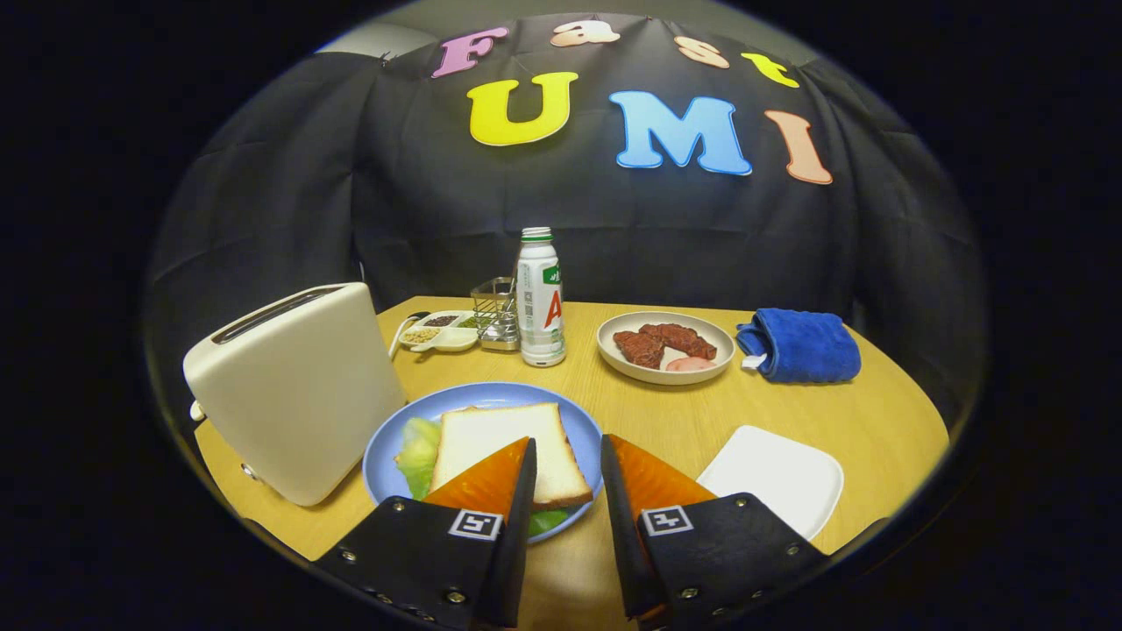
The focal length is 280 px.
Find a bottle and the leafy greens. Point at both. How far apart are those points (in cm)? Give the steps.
Bottle: at (540, 298), depth ≈ 34.0 cm
Leafy greens: at (419, 451), depth ≈ 17.0 cm
Gap across the image ≈ 16.6 cm
Depth gap = 34.0 − 17.0 = 17.0 cm
Straight-line distance = √(gap across the image² + depth gap²) = √(16.6² + 17.0²) = 23.8 cm
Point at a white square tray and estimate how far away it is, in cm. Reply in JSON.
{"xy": [776, 478], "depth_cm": 14.4}
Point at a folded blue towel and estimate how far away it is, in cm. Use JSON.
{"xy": [799, 344], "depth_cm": 27.7}
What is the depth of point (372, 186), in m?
0.606
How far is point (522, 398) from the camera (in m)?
0.266
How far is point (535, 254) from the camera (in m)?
0.326
